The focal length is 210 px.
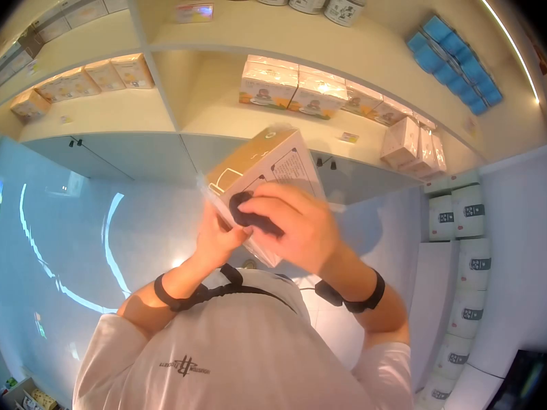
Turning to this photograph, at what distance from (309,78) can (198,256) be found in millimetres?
591

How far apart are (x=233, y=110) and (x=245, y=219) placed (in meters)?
0.567

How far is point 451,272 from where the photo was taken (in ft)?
4.032

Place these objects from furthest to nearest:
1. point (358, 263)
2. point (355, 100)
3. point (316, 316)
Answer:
point (316, 316) > point (355, 100) > point (358, 263)

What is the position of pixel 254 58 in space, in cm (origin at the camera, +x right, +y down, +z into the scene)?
(-5.5, -46.0, 54.2)

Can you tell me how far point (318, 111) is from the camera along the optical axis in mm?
678

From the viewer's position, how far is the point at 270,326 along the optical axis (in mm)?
311

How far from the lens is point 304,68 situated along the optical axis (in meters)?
0.573

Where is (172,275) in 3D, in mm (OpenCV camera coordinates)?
(-171, 120, 313)

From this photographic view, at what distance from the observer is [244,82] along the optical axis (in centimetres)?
55.4

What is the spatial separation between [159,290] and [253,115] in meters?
0.617

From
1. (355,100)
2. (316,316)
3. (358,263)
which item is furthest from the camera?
(316,316)

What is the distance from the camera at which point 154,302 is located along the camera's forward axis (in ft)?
0.977

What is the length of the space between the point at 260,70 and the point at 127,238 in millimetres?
1665

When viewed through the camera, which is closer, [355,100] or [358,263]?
[358,263]

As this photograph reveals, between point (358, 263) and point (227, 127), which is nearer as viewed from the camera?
point (358, 263)

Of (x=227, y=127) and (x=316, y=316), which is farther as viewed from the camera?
(x=316, y=316)

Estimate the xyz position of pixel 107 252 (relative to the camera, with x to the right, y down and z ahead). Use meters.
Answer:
(-1.725, 0.485, 1.656)

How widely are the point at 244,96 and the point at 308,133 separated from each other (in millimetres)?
255

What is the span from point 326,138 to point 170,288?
66.3 centimetres

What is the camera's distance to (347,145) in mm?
726

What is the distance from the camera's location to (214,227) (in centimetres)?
30.0

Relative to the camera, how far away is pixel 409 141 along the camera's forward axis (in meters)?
0.628
